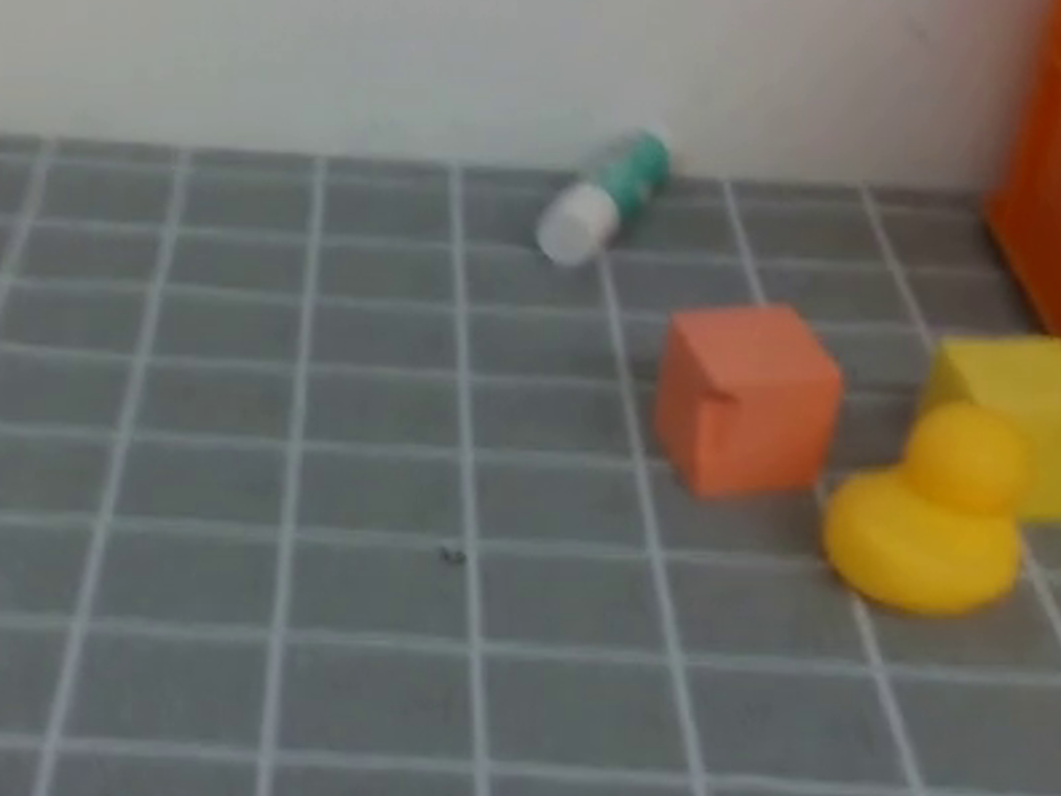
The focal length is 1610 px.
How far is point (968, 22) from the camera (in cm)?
58.2
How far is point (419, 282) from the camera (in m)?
0.56
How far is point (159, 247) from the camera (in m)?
0.58
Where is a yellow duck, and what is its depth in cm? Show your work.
Location: (920, 534)
Edges: (912, 613), (938, 408)
Size in the image = √((938 - 912)² + (613 - 408)²) = 207 px
Actual size ≈ 5.6 cm
Distance = focal length × actual size / size in the image = 1610 × 5.6 / 207 = 43.6 cm
